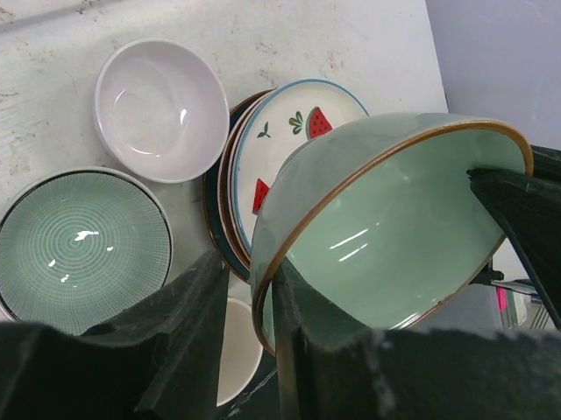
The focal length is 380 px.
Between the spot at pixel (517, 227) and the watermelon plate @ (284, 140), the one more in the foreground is the spot at pixel (517, 227).
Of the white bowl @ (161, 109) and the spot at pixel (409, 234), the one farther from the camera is the white bowl @ (161, 109).
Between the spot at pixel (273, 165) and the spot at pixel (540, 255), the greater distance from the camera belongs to the spot at pixel (273, 165).
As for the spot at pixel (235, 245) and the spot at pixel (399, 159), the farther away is the spot at pixel (235, 245).
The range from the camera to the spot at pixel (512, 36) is 0.614 m.
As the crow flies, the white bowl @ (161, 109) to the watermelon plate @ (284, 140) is 0.115 m.
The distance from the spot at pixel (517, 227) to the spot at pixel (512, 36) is 0.604 m.
